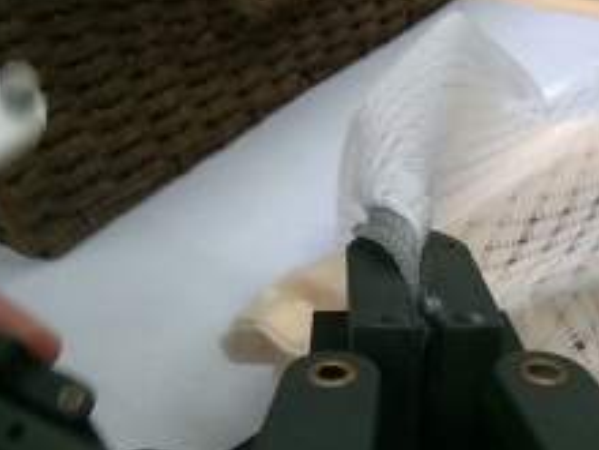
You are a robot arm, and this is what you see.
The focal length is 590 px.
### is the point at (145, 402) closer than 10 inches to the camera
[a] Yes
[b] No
a

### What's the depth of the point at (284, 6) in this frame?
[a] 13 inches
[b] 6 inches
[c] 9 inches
a

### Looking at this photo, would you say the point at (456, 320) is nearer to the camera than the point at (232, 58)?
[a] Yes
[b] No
a

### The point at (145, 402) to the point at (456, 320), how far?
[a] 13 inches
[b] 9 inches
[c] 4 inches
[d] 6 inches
d

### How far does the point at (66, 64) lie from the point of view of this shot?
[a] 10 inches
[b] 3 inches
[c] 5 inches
a

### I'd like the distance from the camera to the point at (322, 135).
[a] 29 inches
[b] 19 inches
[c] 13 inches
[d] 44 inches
c

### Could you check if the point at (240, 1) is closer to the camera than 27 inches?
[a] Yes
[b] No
a

